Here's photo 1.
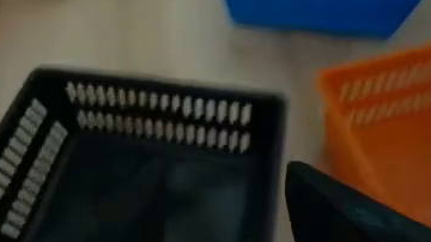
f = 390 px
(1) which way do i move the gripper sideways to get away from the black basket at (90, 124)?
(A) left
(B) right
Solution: B
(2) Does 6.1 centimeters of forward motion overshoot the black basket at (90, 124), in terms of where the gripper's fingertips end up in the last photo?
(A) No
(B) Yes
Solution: A
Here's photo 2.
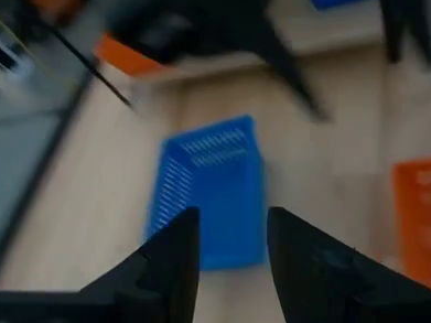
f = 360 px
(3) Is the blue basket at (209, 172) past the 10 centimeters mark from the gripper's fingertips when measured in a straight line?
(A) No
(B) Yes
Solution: B
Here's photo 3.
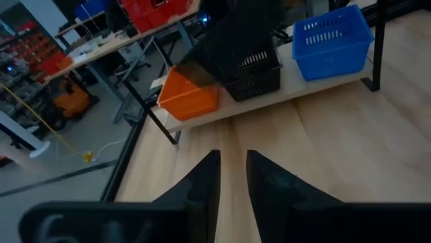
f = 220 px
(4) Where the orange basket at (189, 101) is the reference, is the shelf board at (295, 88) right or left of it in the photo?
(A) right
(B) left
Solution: A
